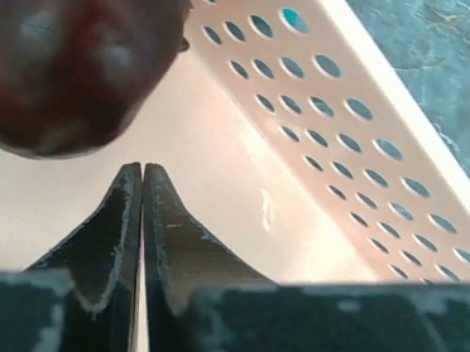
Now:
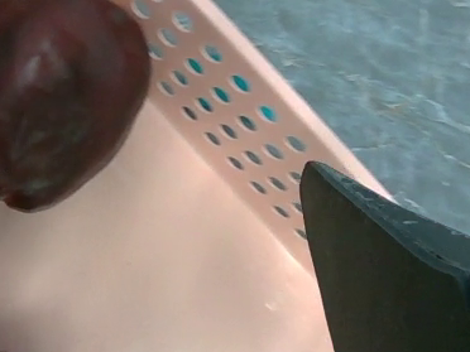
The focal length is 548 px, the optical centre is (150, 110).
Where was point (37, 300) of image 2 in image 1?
out of view
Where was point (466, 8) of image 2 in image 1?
out of view
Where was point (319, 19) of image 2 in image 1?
out of view
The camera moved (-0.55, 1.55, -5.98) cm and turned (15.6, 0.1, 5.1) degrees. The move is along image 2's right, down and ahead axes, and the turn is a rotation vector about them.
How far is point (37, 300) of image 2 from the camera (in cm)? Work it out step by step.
Same point in image 1: out of view, so can't triangulate
Depth by eye ≈ 22.3 cm
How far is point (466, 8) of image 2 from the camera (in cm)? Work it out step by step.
Same point in image 1: out of view, so can't triangulate
Depth by eye ≈ 32.7 cm
